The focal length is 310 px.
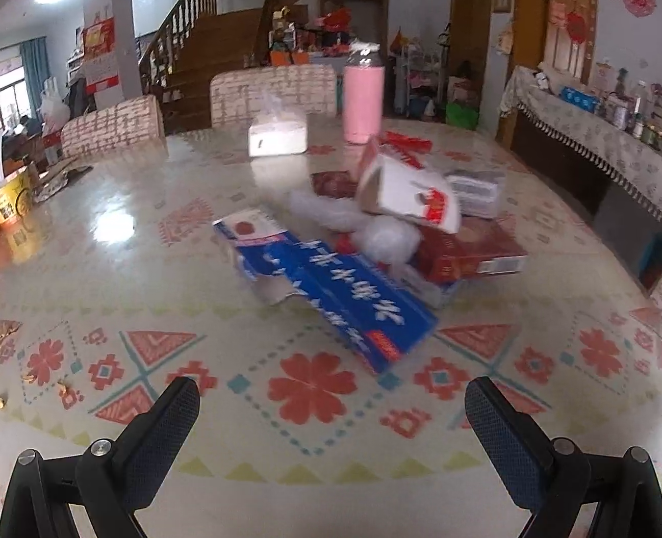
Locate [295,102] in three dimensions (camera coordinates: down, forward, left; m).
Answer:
(-0.537, 0.907, 0.114)

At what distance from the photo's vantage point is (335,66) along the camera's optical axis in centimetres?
249.3

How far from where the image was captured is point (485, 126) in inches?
101.68

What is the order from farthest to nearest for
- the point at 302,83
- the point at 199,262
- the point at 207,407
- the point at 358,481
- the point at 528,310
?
the point at 302,83, the point at 199,262, the point at 528,310, the point at 207,407, the point at 358,481

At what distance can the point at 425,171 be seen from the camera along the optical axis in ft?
0.80

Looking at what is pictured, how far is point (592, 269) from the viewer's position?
0.910ft

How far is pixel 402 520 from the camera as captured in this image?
12.2 centimetres

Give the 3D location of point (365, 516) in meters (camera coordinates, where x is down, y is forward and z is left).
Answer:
(0.128, 0.125, -0.018)

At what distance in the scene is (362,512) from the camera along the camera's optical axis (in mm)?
127

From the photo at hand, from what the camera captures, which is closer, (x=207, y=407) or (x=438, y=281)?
(x=207, y=407)

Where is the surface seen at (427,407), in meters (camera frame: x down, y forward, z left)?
(0.085, 0.175, -0.060)

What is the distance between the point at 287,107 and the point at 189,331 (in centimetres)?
43.8

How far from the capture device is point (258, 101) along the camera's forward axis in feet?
2.95

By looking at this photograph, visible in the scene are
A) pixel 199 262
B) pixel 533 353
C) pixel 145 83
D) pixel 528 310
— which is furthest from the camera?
pixel 145 83

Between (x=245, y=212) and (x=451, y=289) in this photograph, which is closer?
(x=451, y=289)

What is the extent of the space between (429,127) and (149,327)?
0.70 meters

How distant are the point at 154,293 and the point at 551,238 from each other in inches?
17.52

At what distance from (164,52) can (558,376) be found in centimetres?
428.7

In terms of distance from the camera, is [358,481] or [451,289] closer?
[358,481]

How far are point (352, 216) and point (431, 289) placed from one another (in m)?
0.08

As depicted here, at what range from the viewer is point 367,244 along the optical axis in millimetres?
216

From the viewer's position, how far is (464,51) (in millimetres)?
2809

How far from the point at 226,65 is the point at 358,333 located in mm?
3845
